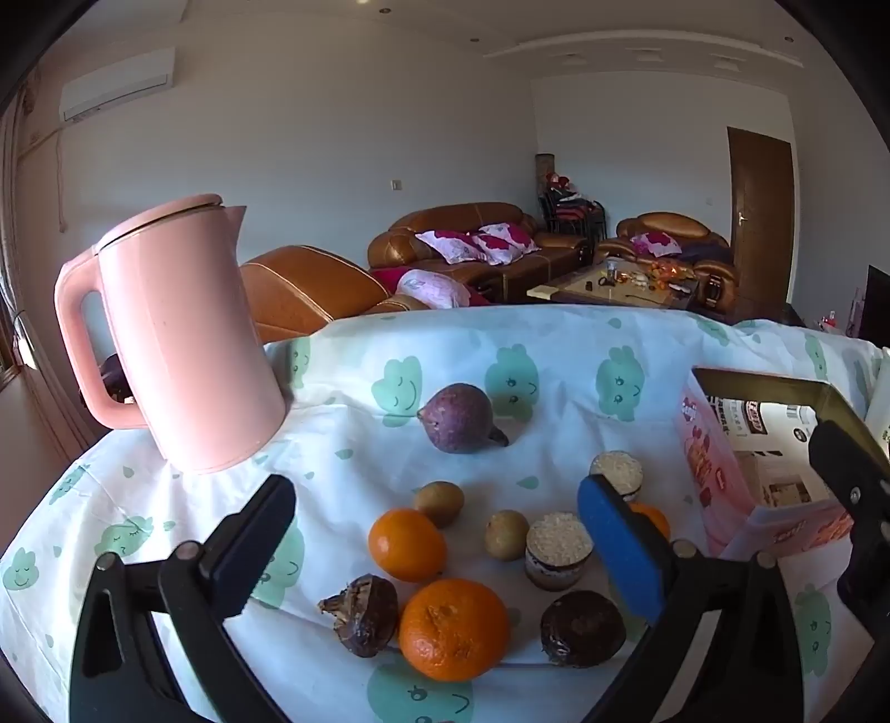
Q: Work out how far the pink kettle is from the camera's viewpoint. [cm] Round it.
A: Estimated at 20 cm.
Q: Does the purple passion fruit measure wider than 3.4 cm across?
A: yes
Q: From where this photo was taken, how far away is the purple passion fruit? [cm] Round it.
A: That's 21 cm.
